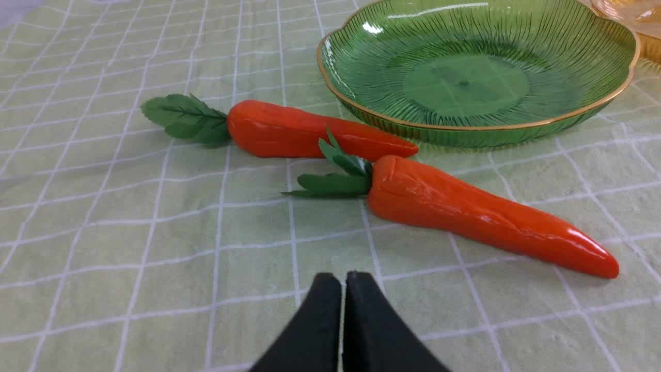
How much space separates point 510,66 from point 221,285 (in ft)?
1.054

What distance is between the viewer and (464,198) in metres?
0.271

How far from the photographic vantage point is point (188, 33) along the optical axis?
56.1 centimetres

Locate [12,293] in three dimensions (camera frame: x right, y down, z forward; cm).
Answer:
(-19.8, 6.3, 28.9)

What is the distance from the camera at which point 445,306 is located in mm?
252

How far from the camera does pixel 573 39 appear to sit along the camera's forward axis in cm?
41.1

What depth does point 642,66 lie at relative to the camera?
397 mm

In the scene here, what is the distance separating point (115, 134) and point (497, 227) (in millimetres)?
329

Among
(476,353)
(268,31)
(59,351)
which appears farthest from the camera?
(268,31)

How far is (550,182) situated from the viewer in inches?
12.30

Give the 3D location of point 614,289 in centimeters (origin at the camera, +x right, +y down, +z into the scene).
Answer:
(14.9, 5.2, 24.8)

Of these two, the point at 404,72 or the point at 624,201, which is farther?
the point at 404,72

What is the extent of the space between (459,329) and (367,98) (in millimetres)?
226

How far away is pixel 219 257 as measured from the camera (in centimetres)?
29.3

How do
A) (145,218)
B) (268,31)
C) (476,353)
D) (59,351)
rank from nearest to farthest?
(476,353)
(59,351)
(145,218)
(268,31)

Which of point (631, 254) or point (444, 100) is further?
point (444, 100)

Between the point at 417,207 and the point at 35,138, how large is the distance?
353 millimetres

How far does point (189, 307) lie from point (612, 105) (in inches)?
13.53

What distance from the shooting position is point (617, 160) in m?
0.320

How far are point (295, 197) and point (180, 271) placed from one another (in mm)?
90

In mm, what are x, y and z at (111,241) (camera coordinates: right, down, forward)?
(-148, 33, 314)

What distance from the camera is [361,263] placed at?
0.279 meters

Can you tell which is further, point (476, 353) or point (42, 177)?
point (42, 177)
